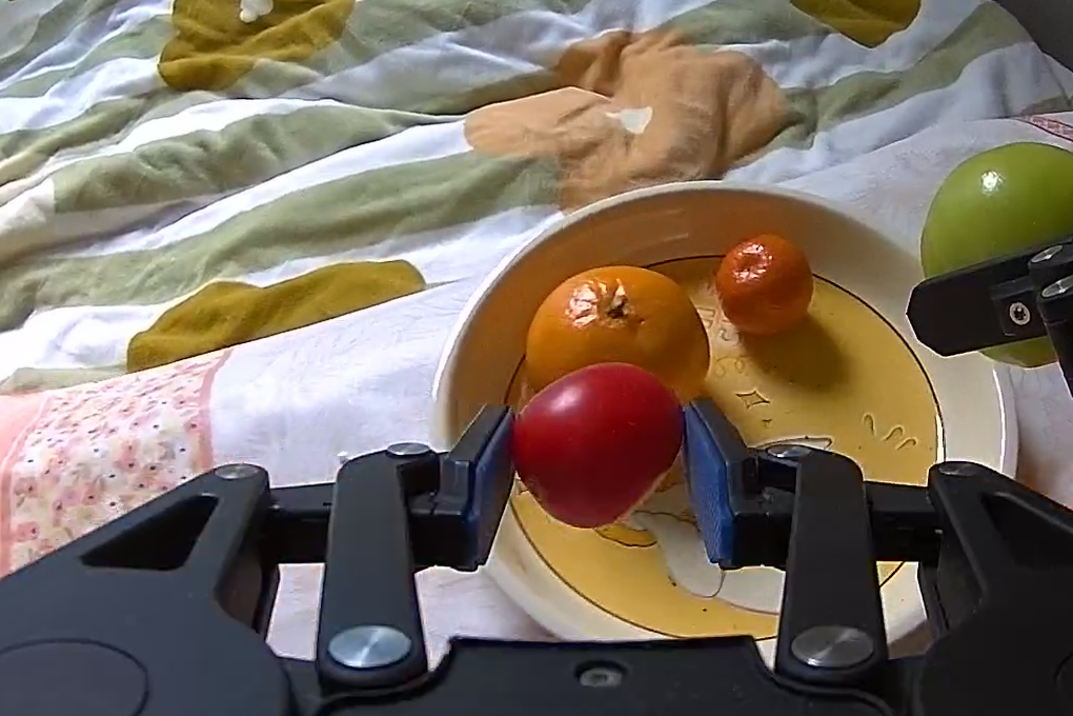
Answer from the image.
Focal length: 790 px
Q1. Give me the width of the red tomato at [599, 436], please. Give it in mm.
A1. 31 millimeters

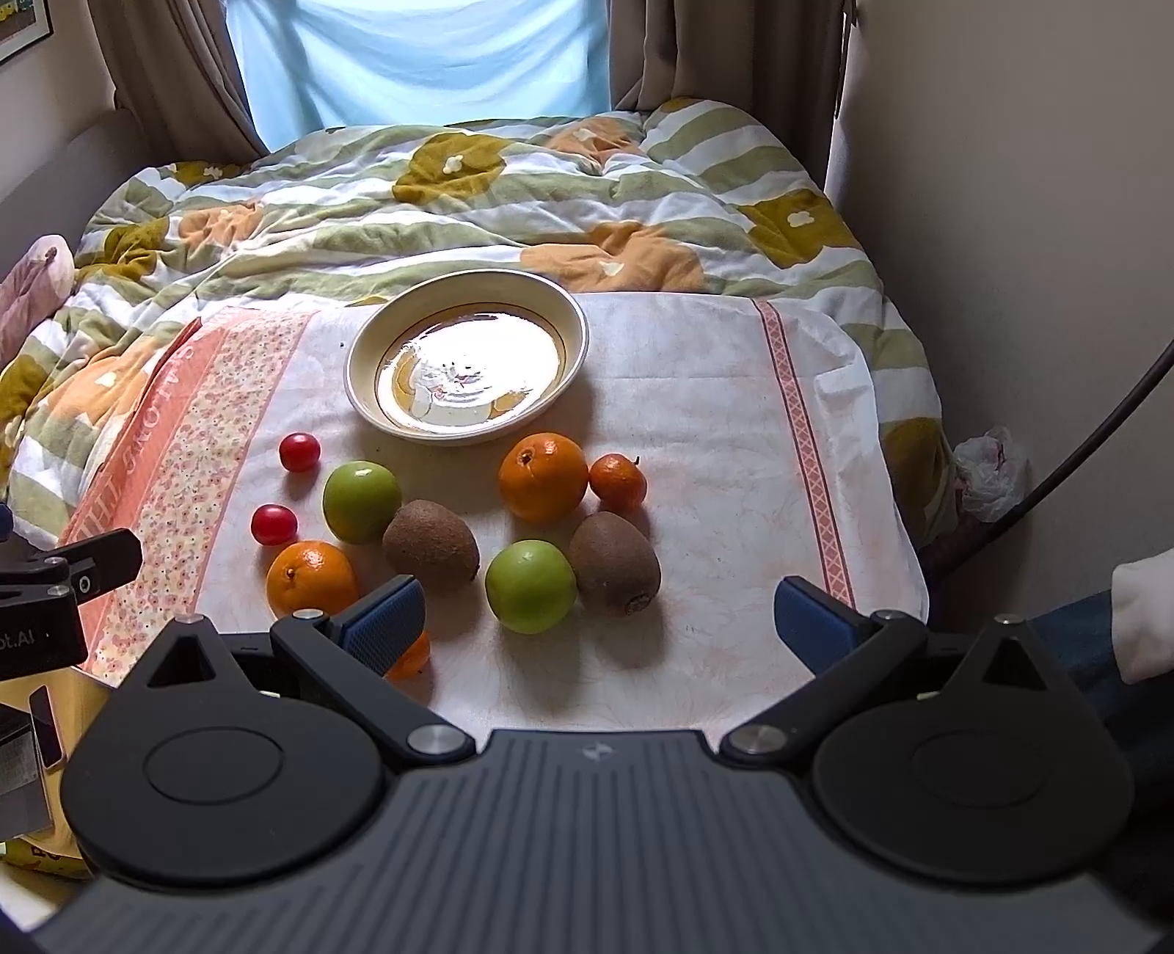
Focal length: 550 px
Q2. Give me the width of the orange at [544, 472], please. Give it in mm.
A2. 58 millimeters

